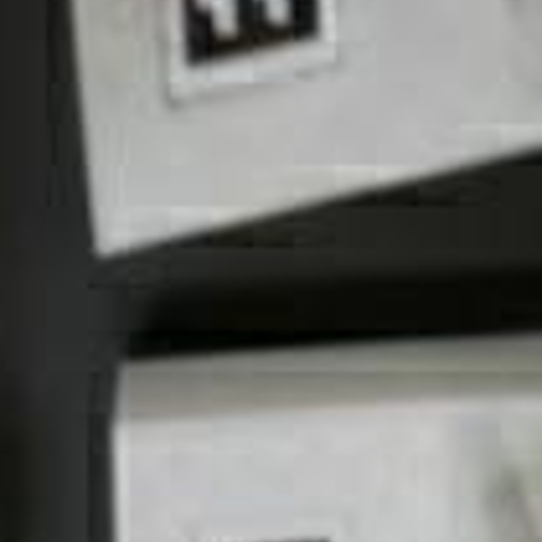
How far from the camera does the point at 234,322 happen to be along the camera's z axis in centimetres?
13.9

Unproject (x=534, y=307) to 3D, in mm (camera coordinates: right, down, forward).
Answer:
(45, 3, 143)

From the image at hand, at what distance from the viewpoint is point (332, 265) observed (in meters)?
0.14

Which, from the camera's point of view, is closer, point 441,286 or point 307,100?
point 307,100

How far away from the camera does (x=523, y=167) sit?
137 millimetres

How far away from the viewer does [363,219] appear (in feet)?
0.45

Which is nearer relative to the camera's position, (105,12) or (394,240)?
(105,12)

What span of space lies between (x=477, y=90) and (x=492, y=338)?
0.102 feet

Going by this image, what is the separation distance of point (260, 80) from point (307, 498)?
0.133 ft

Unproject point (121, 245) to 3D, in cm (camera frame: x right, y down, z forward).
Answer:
(-2.2, -0.2, 12.1)

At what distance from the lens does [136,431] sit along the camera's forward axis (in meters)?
0.13

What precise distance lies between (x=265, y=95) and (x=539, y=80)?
0.04 meters

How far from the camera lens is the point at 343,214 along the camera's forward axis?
0.447 ft

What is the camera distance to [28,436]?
0.459 feet

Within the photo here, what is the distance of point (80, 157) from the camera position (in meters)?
0.13

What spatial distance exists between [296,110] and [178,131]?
1.7cm

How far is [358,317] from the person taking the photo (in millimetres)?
141

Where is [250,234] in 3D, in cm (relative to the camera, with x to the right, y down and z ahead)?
(-0.3, -0.3, 13.5)

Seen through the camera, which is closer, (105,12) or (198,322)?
(105,12)
